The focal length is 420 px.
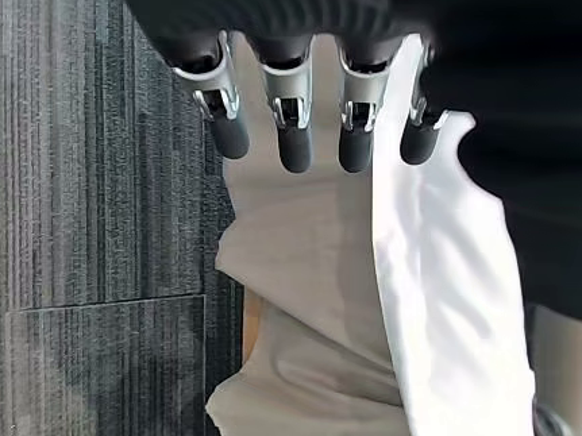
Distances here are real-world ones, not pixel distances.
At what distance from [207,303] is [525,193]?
72.3 cm

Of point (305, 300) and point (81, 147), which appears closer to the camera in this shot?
point (305, 300)

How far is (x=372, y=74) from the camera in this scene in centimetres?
13.5

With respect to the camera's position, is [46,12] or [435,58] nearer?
[435,58]

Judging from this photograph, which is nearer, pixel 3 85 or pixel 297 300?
pixel 297 300

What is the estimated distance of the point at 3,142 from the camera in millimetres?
574

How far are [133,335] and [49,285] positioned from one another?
0.434 ft

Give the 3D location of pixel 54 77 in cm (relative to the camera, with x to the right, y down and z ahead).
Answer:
(-29.8, -17.7, 61.3)

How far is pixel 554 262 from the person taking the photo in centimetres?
5.7

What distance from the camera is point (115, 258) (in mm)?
649

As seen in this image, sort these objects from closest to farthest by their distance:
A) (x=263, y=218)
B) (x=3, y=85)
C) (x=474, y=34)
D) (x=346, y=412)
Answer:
(x=474, y=34)
(x=346, y=412)
(x=263, y=218)
(x=3, y=85)

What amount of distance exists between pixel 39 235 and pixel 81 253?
2.06 inches

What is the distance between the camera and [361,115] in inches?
6.21

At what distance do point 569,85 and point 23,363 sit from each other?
26.35 inches

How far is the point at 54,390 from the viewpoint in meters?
0.592

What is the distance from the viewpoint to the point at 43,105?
0.604 m

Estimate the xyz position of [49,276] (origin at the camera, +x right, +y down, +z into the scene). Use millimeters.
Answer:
(-307, 78, 595)

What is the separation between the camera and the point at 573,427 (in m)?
0.064

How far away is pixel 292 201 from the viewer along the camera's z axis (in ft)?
1.305

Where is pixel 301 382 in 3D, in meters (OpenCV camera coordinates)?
(0.010, 0.152, 0.382)

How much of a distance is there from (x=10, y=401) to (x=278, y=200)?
1.438ft

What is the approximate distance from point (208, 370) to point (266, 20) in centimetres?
74.0

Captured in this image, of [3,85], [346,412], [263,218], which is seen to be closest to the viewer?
[346,412]
